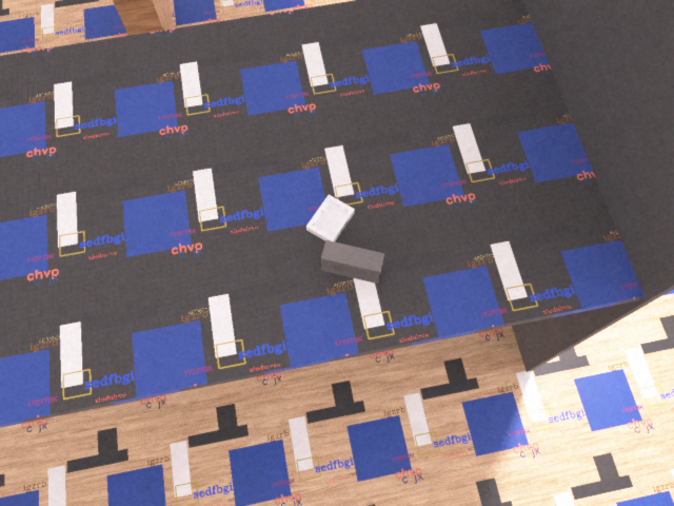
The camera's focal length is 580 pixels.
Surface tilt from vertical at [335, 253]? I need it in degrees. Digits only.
90
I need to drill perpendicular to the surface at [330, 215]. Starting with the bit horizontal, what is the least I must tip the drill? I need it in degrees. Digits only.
89
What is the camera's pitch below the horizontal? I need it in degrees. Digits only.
68
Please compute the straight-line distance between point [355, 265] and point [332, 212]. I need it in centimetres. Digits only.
15.6
